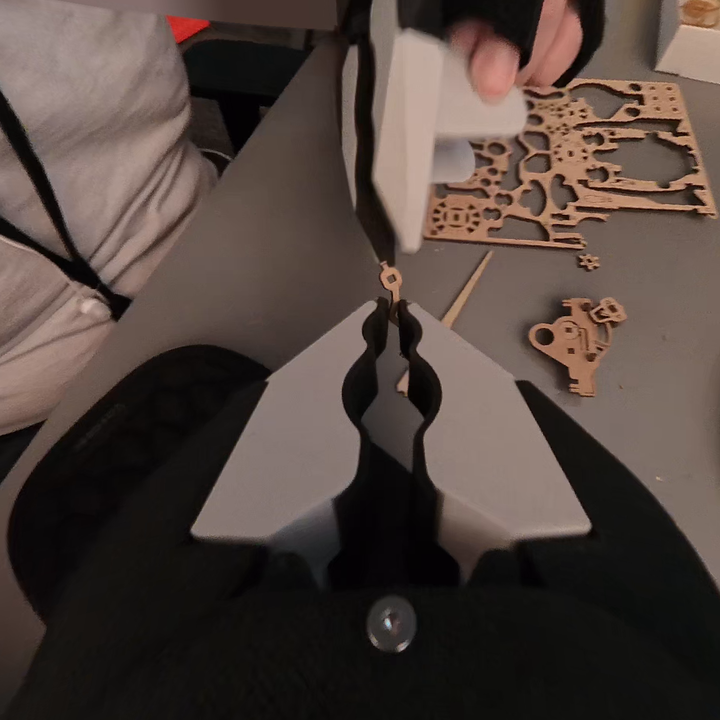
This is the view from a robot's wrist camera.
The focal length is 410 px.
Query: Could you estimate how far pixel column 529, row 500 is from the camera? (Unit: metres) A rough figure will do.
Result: Close to 0.07 metres.
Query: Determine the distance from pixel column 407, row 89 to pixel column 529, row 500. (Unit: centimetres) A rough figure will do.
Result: 12 centimetres
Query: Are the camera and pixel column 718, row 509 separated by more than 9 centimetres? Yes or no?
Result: Yes.
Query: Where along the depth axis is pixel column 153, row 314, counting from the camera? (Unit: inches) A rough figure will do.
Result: About 10 inches.
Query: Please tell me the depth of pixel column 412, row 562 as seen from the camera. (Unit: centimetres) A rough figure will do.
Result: Maybe 17 centimetres.
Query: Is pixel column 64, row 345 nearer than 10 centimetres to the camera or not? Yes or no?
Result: No.
